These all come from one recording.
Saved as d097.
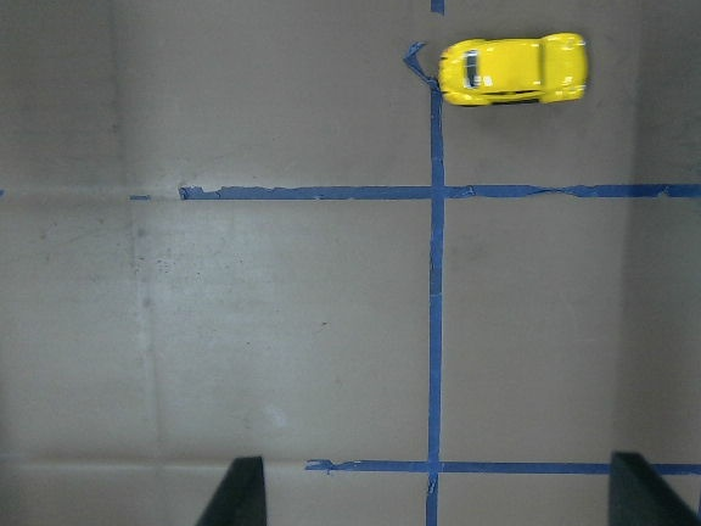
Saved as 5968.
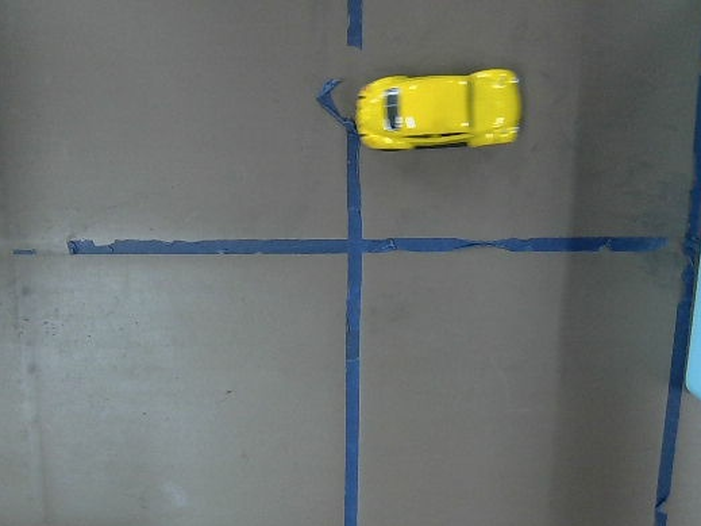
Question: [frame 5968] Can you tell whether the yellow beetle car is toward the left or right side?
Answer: right

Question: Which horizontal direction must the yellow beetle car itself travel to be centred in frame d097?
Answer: left

